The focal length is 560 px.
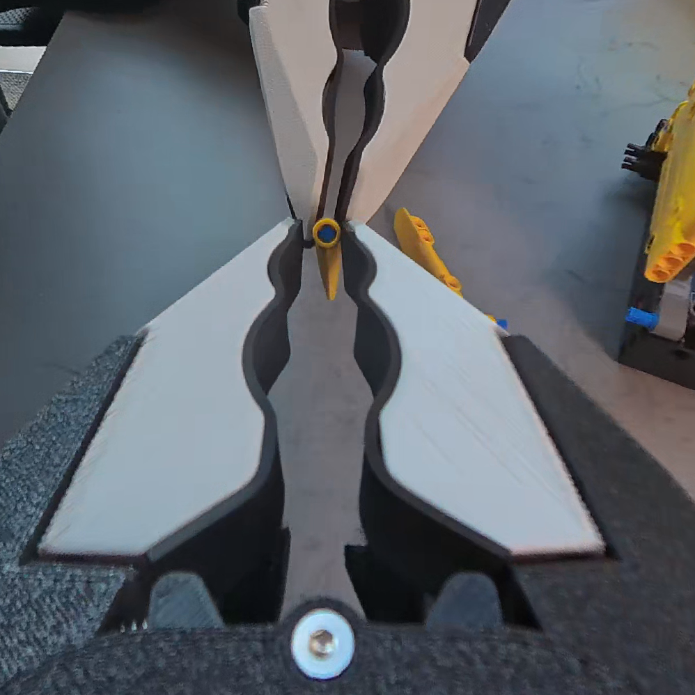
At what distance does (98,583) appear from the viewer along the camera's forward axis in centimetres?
6.2

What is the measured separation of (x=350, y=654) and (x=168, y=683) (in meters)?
0.016

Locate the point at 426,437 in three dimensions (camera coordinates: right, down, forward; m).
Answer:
(0.010, 0.011, 0.080)

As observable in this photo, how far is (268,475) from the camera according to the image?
0.074m

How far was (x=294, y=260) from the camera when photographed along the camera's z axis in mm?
123

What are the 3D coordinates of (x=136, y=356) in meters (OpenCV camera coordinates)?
(-0.035, 0.001, 0.090)

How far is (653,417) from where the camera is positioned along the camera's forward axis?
8.08 inches

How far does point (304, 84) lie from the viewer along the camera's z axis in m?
0.142

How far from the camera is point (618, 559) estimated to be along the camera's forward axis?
6.7cm

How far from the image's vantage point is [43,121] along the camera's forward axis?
255mm

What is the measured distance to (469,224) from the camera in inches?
9.24

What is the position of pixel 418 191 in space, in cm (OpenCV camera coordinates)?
(3.0, -7.1, 24.1)

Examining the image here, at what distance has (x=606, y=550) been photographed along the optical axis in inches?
2.69
